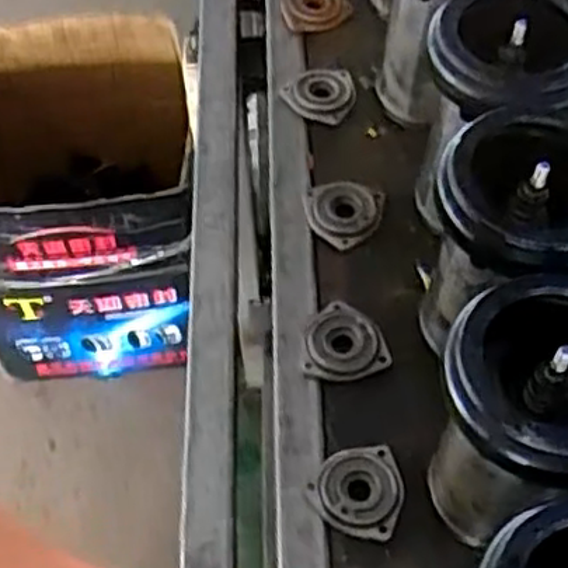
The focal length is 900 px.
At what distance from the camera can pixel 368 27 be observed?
0.932 meters

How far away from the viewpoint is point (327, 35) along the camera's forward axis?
92.9 centimetres

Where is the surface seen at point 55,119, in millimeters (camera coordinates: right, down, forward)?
(-392, -279, 1576)

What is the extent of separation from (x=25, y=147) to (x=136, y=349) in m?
0.420

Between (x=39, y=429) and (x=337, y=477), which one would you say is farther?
(x=39, y=429)

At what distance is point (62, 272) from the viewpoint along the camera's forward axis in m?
1.310

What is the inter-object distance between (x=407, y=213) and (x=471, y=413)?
335mm

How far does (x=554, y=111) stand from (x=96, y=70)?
1041 mm

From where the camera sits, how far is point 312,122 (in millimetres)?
830

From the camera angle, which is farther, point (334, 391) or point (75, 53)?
point (75, 53)

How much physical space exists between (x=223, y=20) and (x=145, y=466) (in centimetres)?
88.0

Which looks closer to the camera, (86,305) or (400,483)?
(400,483)

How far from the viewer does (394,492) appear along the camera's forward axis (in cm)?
61.6

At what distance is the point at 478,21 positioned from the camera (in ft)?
2.164

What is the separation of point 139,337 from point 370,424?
864mm

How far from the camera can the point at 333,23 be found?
0.933m

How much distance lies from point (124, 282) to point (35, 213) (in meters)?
0.185

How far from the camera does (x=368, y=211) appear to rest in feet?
2.523

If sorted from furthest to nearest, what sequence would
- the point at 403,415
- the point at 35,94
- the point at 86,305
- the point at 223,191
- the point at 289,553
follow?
the point at 35,94, the point at 86,305, the point at 223,191, the point at 403,415, the point at 289,553

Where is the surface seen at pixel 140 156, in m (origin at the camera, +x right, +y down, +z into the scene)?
(-0.256, -0.226, 1.636)

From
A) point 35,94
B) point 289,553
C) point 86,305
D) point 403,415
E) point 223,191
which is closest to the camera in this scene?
point 289,553

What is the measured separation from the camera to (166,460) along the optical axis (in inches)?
60.91

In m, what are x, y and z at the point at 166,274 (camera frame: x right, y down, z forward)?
(-0.174, -0.013, 1.338)
